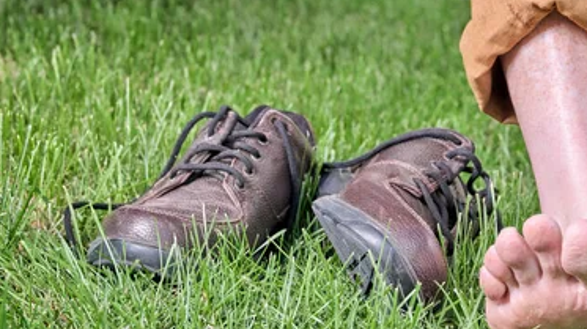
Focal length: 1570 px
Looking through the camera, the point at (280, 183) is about 46.6 in away.
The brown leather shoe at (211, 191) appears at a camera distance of 45.3 in.
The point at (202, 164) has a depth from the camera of 46.5 in.
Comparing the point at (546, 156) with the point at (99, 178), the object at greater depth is the point at (99, 178).
